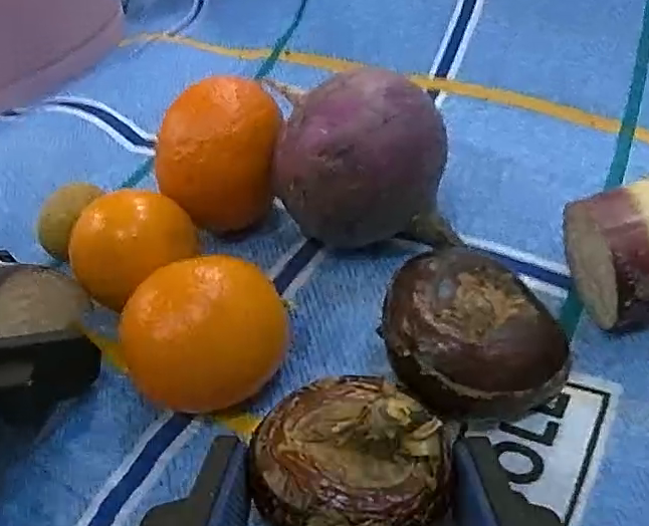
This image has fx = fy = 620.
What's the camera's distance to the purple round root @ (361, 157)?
About 0.152 meters.
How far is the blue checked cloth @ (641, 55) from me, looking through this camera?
Roughly 0.212 meters.
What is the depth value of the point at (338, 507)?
It's roughly 0.102 meters from the lens.
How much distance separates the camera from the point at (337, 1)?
I'd say 0.271 meters.
